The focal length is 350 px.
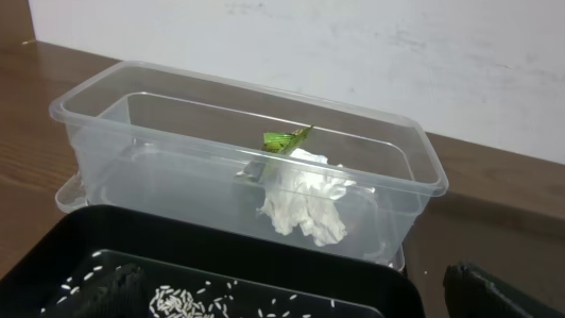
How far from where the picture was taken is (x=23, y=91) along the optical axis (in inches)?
19.02

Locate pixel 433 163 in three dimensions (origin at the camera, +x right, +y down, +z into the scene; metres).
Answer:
(0.129, 0.004, 0.289)

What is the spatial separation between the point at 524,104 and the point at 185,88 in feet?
1.77

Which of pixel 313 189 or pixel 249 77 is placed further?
pixel 249 77

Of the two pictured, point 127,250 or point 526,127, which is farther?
point 526,127

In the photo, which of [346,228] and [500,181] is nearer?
[346,228]

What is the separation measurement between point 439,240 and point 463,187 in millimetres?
143

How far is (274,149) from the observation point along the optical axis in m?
0.28

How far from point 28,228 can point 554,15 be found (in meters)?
0.70

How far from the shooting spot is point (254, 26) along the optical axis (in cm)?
57.8

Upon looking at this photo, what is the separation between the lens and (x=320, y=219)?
0.29m

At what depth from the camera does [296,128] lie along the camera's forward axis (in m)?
0.38

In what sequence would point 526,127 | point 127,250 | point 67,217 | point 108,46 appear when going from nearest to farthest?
point 67,217
point 127,250
point 526,127
point 108,46

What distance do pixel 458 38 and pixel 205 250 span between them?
0.49 meters

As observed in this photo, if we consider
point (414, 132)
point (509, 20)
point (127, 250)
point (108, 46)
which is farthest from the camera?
point (108, 46)

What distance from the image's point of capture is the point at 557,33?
19.60 inches

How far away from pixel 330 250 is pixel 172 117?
0.734ft

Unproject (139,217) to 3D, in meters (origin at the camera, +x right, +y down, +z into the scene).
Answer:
(-0.111, 0.046, 0.273)

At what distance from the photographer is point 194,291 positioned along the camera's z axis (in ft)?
0.87

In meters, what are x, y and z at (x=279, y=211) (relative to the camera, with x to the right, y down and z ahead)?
(-0.002, 0.044, 0.294)

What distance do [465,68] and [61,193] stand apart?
0.58m

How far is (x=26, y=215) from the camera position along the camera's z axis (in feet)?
1.00

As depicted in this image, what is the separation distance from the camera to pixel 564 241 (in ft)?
1.31
